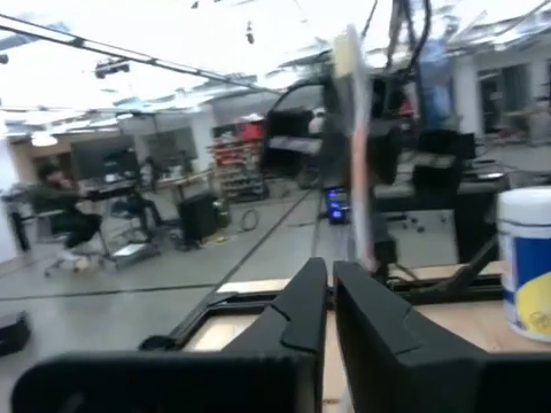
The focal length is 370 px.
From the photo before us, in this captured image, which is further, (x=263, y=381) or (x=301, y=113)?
(x=301, y=113)

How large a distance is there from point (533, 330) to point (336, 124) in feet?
1.432

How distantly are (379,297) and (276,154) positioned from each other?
12.08 inches

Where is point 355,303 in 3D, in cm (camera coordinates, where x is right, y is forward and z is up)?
(1.7, 8.0, -2.1)

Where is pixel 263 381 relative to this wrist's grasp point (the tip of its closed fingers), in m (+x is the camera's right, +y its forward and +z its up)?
(-0.017, -0.073, 0.003)

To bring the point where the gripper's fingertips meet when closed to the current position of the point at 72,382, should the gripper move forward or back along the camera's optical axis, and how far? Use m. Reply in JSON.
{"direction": "back", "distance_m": 0.073}

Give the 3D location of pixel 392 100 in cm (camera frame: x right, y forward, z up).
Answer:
(13.0, 40.6, 11.8)

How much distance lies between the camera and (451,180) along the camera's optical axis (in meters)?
0.345

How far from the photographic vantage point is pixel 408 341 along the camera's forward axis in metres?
0.061

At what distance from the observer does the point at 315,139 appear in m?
0.370

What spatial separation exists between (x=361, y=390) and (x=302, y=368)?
0.050m

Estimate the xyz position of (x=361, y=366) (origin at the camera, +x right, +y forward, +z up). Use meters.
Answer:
(0.018, 0.077, -0.034)

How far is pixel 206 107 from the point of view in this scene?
5491mm

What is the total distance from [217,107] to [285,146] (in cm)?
537.5

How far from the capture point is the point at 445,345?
0.059 metres

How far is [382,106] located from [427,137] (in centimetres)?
7.1

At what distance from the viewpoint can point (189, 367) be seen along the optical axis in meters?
0.035

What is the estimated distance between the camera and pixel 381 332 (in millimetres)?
65

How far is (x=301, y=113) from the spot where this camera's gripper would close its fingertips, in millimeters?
292

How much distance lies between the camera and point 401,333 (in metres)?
0.064

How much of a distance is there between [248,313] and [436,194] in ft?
1.708

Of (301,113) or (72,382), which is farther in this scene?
(301,113)

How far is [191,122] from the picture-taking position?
5462mm
